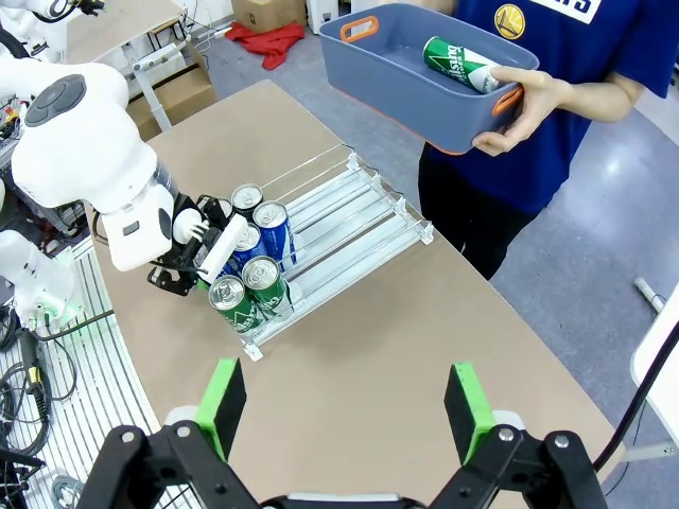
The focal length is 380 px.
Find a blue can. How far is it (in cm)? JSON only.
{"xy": [272, 220], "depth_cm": 55.4}
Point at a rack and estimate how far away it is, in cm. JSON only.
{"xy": [352, 223], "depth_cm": 70.1}
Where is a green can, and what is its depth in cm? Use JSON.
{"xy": [458, 63], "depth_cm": 46.6}
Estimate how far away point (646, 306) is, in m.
1.484
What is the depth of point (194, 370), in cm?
58.8
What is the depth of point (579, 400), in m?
0.510
